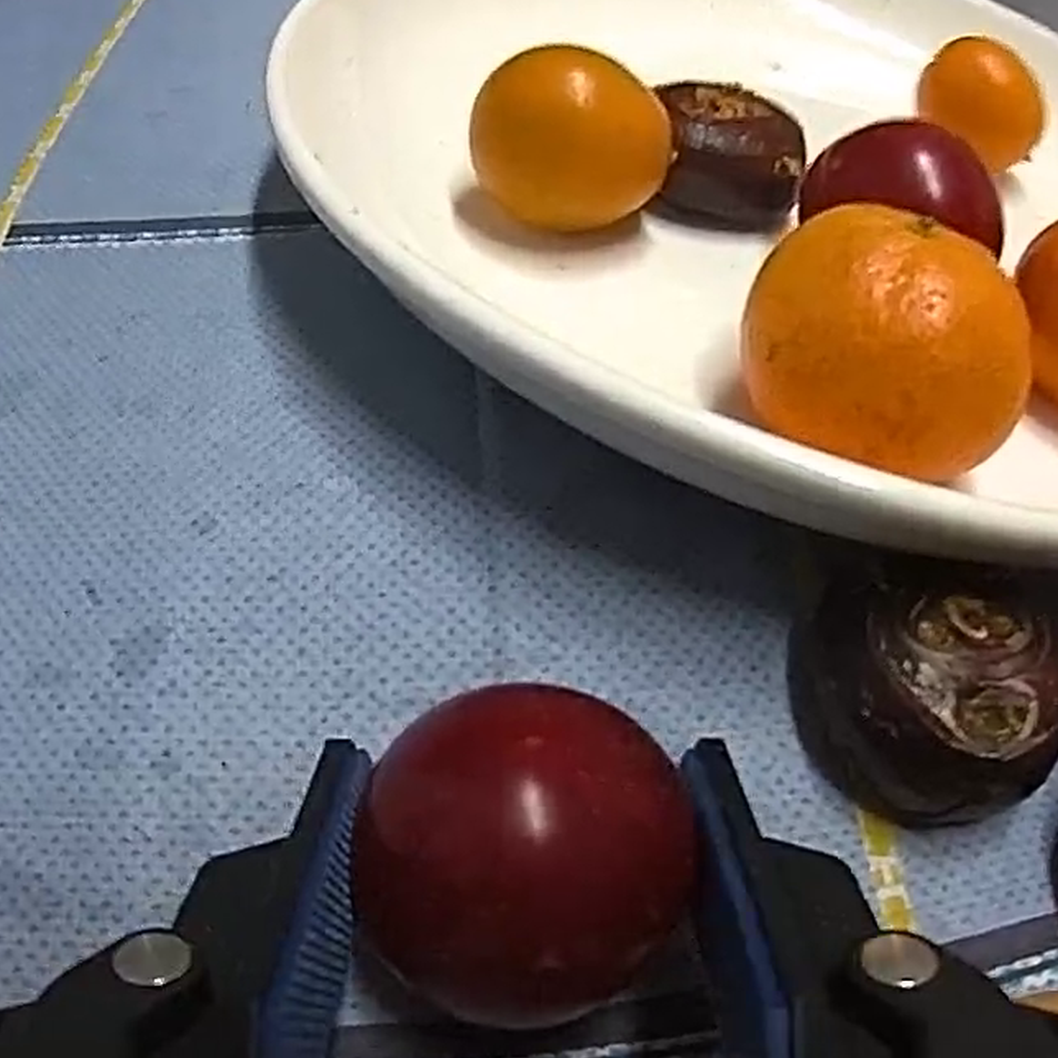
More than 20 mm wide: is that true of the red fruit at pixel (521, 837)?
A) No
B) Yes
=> B
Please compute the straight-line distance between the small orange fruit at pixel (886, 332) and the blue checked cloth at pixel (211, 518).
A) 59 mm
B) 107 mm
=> B
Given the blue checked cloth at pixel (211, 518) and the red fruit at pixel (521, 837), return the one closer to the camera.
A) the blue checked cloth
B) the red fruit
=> B
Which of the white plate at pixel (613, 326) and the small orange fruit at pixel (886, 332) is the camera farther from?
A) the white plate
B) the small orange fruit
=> A
